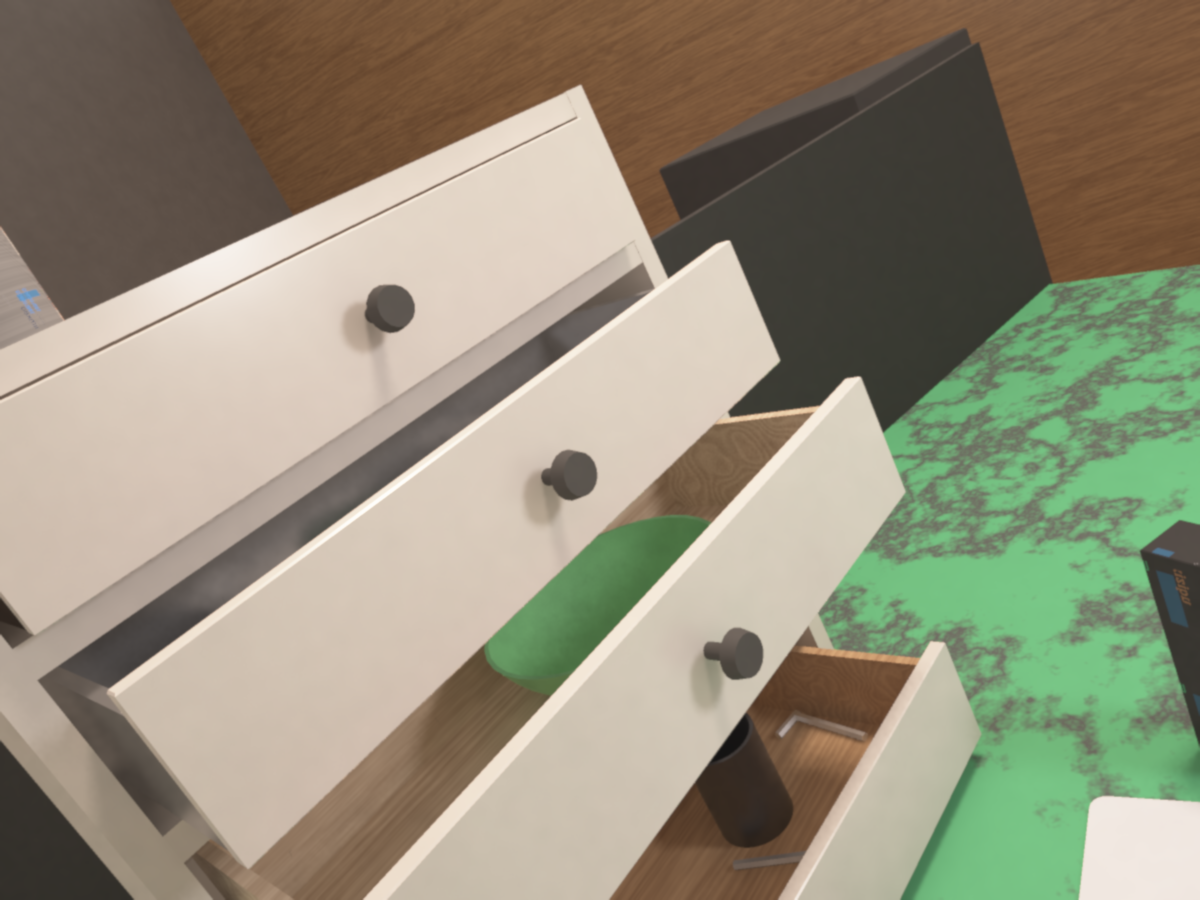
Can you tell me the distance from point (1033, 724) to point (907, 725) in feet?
0.525

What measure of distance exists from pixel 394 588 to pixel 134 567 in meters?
0.124

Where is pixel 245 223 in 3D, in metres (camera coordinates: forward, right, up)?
(3.369, -1.315, 0.840)

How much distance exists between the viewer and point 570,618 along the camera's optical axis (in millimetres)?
668

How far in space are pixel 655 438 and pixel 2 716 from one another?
367mm

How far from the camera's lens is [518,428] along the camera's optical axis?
1.622 feet

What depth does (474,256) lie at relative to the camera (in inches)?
22.86

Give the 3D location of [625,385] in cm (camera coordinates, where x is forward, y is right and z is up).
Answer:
(55.2, 1.5, 3.9)

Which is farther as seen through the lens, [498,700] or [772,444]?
[772,444]

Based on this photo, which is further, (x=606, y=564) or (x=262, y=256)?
(x=606, y=564)

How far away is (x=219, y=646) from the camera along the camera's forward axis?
380 millimetres

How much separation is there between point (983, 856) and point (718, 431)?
0.367 metres

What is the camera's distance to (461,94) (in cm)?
318.9

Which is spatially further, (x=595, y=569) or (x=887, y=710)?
(x=887, y=710)

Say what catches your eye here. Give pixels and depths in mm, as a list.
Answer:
- mug (745, 789): 717 mm

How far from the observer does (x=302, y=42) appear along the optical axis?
3273 mm

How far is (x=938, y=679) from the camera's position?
69.7 cm

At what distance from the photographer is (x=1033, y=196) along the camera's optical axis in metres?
2.808
